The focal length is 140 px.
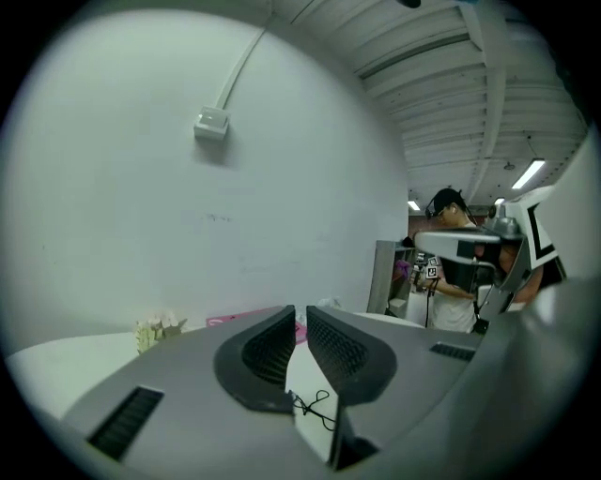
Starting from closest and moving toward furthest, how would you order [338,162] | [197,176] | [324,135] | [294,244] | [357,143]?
[197,176] → [294,244] → [324,135] → [338,162] → [357,143]

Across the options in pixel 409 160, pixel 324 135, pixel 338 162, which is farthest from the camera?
pixel 409 160

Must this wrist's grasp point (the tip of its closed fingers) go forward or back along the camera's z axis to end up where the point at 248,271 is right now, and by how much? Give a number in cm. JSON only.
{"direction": "forward", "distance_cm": 30.0}

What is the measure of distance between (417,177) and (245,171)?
12.199 feet

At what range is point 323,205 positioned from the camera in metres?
0.581

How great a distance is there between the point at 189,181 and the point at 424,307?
1896 millimetres

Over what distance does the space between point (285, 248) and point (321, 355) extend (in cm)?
41.2

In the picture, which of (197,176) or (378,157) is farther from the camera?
(378,157)

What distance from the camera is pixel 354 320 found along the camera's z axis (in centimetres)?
7.8

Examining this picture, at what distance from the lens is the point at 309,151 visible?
518mm

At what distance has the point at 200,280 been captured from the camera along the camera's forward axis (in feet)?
1.075

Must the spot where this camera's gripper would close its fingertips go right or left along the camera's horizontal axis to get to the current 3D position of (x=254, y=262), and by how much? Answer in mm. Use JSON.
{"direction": "left", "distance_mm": 151}

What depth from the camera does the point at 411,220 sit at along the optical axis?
14.969 feet

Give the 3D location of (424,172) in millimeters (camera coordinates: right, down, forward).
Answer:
(2604, -1391, 2235)

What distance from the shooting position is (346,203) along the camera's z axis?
2.233ft

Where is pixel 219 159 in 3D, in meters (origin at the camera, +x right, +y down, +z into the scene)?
(-0.226, -0.221, 0.332)

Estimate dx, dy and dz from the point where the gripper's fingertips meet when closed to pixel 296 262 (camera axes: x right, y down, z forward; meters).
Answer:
(-0.024, 0.032, 0.405)

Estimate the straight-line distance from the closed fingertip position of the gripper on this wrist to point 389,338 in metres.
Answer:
0.066

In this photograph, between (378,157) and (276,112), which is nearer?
(276,112)

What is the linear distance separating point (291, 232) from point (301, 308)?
318 millimetres

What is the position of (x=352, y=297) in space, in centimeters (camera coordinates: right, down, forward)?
(30.9, 34.9, 77.7)

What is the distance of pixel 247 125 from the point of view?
1.190 feet

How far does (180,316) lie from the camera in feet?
0.936

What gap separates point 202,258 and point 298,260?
0.316 metres

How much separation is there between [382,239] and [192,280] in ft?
3.722

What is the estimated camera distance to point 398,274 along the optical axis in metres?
0.960
